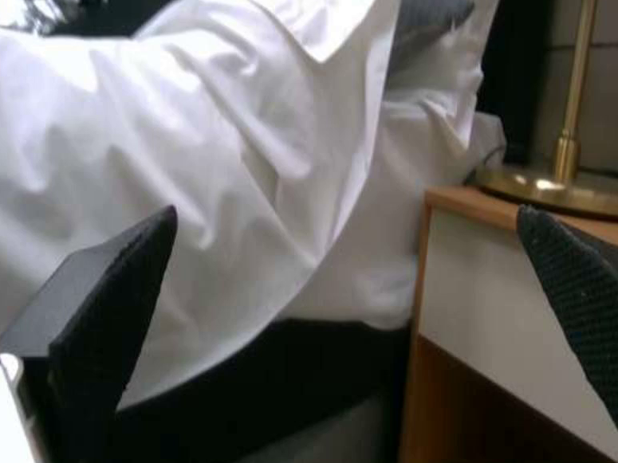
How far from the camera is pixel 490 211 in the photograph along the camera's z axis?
1.440 feet

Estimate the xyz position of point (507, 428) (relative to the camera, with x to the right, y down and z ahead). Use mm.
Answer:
(359, 268, 704)

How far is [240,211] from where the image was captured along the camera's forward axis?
0.910ft

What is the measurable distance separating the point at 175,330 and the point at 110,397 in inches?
7.50

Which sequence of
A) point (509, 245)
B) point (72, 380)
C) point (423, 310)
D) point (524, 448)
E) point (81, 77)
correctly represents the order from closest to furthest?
point (72, 380) < point (81, 77) < point (509, 245) < point (423, 310) < point (524, 448)

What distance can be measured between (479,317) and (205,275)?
346 mm

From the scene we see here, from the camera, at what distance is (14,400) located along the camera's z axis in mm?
64

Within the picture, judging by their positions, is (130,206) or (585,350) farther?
(130,206)

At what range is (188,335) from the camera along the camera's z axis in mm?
277

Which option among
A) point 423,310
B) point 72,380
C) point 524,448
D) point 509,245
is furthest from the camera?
point 524,448

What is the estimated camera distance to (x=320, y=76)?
11.21 inches

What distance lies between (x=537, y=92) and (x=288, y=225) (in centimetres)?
55.2

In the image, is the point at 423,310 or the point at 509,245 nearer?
the point at 509,245

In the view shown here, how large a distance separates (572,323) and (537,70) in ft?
2.154

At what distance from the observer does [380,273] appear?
0.513 m

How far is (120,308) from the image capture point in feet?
0.297

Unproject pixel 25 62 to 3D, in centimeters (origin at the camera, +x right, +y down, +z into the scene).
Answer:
(-16.9, -7.6, 22.8)

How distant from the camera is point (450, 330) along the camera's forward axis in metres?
0.507

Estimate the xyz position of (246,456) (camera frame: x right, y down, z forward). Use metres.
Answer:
(-0.071, 0.188, 0.440)

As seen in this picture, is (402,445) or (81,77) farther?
(402,445)

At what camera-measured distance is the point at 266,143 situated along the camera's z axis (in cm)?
28.1

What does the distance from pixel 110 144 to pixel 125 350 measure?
0.582ft

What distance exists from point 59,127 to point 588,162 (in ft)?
2.373
